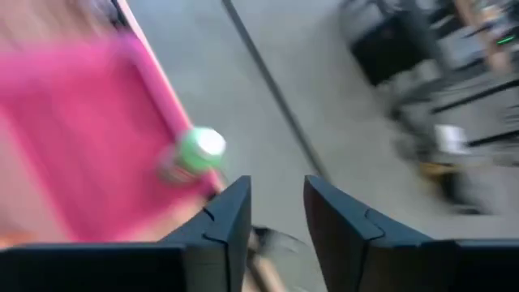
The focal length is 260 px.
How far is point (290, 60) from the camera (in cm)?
197.9
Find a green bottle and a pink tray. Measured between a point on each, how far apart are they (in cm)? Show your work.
Green bottle: pixel (195, 156), depth ~ 30.1 cm
Pink tray: pixel (94, 117), depth ~ 38.3 cm
Difference in the image plane ~ 17.7 cm
Depth difference = 38.3 - 30.1 = 8.2 cm
Total distance = sqrt(difference in the image plane**2 + depth difference**2) = sqrt(17.7**2 + 8.2**2) = 19.5 cm
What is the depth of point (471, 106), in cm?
350.5
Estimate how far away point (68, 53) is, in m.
0.339
